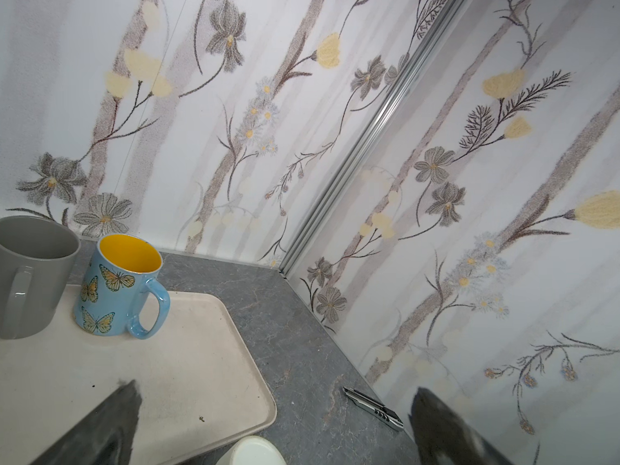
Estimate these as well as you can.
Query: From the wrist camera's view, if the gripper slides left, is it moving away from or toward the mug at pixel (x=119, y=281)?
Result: toward
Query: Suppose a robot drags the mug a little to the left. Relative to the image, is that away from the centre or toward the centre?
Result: away from the centre
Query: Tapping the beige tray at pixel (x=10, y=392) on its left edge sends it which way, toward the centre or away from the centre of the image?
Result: toward the centre
